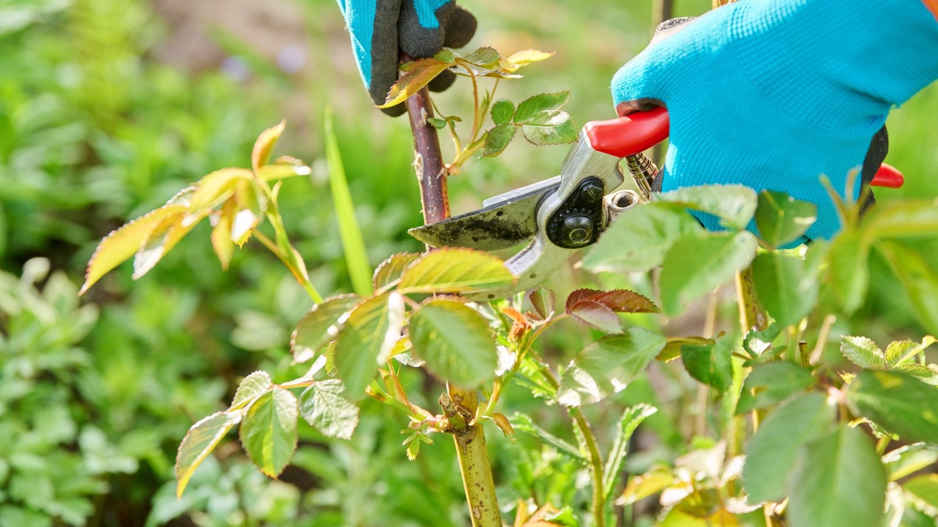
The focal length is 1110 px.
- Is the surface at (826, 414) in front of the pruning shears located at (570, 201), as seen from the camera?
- yes
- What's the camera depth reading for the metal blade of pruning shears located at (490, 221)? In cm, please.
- about 45.4 centimetres
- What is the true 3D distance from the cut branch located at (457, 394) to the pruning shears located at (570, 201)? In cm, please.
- about 9.1 centimetres
